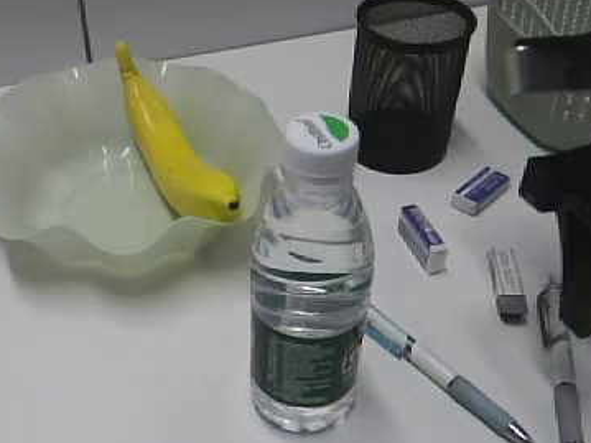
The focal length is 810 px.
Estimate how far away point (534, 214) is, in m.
0.565
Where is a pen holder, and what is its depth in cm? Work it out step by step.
Location: (412, 78)
Edge pixels: (352, 77), (460, 87)
Size in pixels = √((460 − 352)² + (87 − 77)²) = 108 px
Real size ≈ 7.5 cm
Distance = focal length × real size ÷ size in pixels = 810 × 7.5 ÷ 108 = 56.2 cm
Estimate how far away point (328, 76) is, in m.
0.695
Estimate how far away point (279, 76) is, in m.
0.694
